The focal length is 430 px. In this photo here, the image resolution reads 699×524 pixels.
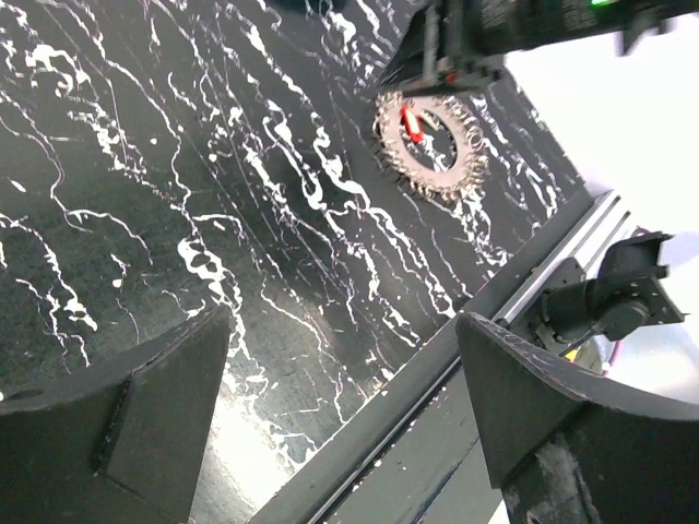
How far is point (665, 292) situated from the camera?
1.264 ft

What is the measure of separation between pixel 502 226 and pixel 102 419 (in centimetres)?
52.0

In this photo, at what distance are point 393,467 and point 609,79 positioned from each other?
0.60 meters

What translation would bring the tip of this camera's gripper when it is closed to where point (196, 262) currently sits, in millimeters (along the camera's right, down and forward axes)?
(-122, -22, 191)

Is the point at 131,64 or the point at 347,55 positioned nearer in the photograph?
the point at 131,64

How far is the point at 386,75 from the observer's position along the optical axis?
394 mm

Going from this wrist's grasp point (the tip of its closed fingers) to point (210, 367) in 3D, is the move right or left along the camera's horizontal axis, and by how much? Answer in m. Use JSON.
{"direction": "left", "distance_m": 0.041}

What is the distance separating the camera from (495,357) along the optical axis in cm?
10.9

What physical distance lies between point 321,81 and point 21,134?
0.28m

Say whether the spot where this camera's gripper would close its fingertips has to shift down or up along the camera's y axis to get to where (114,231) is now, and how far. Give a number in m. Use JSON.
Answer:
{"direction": "up", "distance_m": 0.045}

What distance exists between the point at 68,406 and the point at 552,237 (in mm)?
615

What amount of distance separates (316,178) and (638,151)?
517mm

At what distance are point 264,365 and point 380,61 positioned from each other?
0.39m

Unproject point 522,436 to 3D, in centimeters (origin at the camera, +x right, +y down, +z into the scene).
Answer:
(3.7, 3.7, 9.1)

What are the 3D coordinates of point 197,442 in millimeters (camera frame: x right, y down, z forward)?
(-44, 50, 120)

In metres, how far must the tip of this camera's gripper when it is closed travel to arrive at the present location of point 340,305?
0.24

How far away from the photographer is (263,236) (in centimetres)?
37.6

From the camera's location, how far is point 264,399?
0.33 meters

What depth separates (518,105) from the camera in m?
0.63

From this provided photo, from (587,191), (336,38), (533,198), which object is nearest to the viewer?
(336,38)

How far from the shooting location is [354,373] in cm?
37.7

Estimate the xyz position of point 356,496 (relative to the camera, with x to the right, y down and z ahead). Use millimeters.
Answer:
(4, 187, 343)

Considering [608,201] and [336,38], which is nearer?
[336,38]

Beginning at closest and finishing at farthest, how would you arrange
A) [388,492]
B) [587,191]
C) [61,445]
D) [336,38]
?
1. [61,445]
2. [388,492]
3. [336,38]
4. [587,191]

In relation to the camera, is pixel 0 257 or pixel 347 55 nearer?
pixel 0 257

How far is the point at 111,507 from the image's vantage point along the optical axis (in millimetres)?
81

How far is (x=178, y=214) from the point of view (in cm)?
34.6
